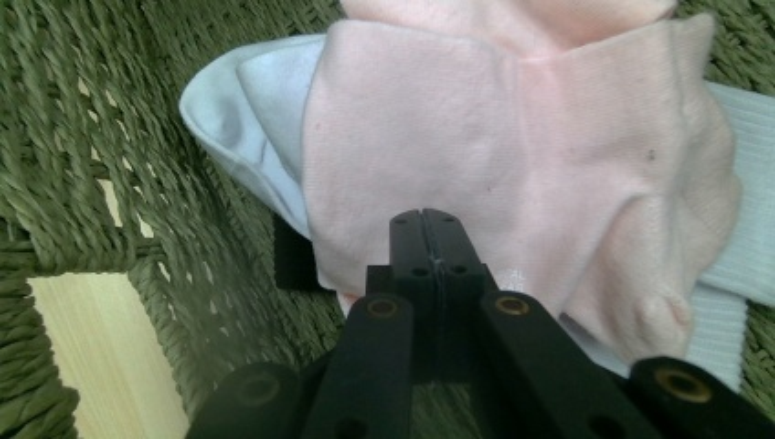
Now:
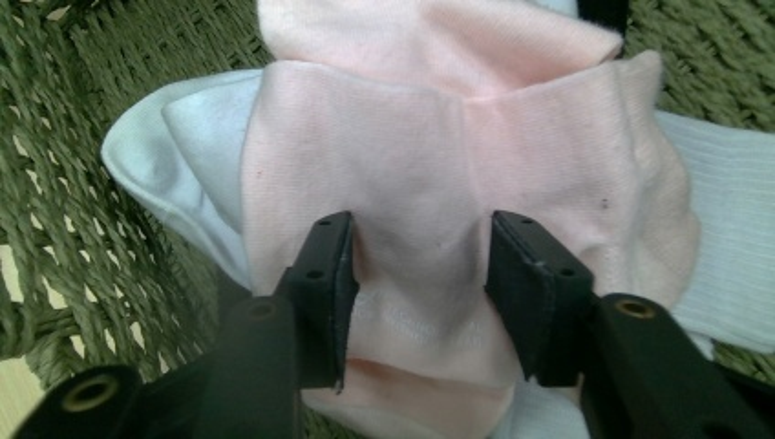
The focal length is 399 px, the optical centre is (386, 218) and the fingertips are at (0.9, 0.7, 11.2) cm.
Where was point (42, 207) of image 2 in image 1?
[132, 152]
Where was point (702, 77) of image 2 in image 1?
[752, 50]
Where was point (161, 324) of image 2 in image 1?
[226, 266]
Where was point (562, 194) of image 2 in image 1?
[609, 148]
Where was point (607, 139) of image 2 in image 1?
[658, 93]
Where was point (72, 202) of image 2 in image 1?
[152, 151]
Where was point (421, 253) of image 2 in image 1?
[472, 197]
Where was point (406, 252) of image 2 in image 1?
[457, 198]
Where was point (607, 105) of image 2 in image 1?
[661, 60]
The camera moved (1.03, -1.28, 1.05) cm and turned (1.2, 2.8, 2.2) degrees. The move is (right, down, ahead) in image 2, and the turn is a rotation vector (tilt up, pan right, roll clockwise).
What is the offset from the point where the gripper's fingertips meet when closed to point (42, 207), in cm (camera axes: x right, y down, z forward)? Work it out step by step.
In image 1: (132, 152)
Lens distortion: small
With the camera's turn undone = (132, 152) rotated by (-1.2, -2.8, -2.2) degrees = (102, 169)
Shift in x = 102 - 42 = 60 px
Pixels from centre = 102 - 386 = -284 px
Depth = (focal length × move right - pixels from centre × move ahead) / shift = (399 × 1.03 - (-284) × 1.05) / 60 = (410.97 - (-298.2)) / 60 = 709.17 / 60 = 11.8 cm
Right of the camera = (x - centre x) × depth / focal length = (42 - 386) × 11.8 / 399 = -10.2 cm
Down from the camera = (y - centre y) × depth / focal length = (207 - 218) × 11.8 / 399 = -0.3 cm
Offset = (right, down, depth) - fingertips = (-10.2, -0.3, 11.8) - (0.9, 0.7, 11.2) = (-11.1, -1.0, 0.6) cm
Between the fingers? no
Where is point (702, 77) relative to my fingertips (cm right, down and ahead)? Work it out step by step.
In image 1: (752, 50)
Lens distortion: small
With the camera's turn undone = (752, 50) rotated by (-1.2, -2.8, -2.2) degrees = (709, 54)
Shift in y = 54 - 77 = -23 px
Pixels from centre = 54 - 218 = -164 px
Depth = (focal length × move down - pixels from centre × move ahead) / shift = (399 × (-1.28) - (-164) × 1.05) / (-23) = (-510.72 - (-172.2)) / (-23) = -338.52 / (-23) = 14.7 cm
Right of the camera ≈ 11.8 cm
Down from the camera ≈ -5.3 cm
Offset = (right, down, depth) - fingertips = (11.8, -5.3, 14.7) - (0.9, 0.7, 11.2) = (10.9, -6.0, 3.5) cm
Between the fingers? no
